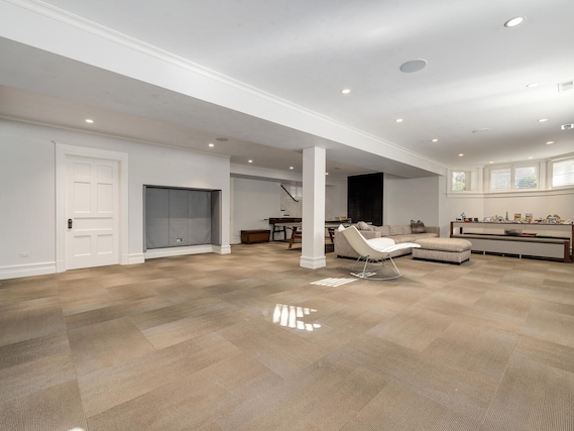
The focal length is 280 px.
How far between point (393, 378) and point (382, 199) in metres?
9.53

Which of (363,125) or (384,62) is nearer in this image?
(384,62)

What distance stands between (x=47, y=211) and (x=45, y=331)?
3.42m

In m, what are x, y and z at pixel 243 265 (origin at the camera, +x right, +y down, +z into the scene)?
(-0.89, 1.04, 5.75)

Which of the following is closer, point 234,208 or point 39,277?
point 39,277

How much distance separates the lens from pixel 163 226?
7262mm

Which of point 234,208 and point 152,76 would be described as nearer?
point 152,76

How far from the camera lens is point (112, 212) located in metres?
6.01

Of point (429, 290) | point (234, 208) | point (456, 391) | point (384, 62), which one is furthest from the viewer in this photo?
point (234, 208)

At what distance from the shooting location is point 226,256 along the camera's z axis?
7.07 metres

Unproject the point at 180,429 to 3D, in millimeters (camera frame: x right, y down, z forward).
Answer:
(-536, 1077, 1411)

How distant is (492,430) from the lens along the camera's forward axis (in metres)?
1.36

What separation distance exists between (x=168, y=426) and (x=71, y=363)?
117 cm

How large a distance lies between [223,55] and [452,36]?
2301mm

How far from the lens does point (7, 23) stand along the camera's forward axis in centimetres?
222

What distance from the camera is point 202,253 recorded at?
25.1 ft

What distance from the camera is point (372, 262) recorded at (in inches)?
234

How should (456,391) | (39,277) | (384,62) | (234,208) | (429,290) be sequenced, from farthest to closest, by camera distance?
1. (234,208)
2. (39,277)
3. (429,290)
4. (384,62)
5. (456,391)

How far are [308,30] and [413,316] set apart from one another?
119 inches

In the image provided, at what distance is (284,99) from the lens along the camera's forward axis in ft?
13.5

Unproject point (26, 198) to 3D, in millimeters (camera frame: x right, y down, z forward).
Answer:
(-4482, -296, 4921)

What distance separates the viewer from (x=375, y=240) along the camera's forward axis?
214 inches

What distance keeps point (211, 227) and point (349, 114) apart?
5135mm
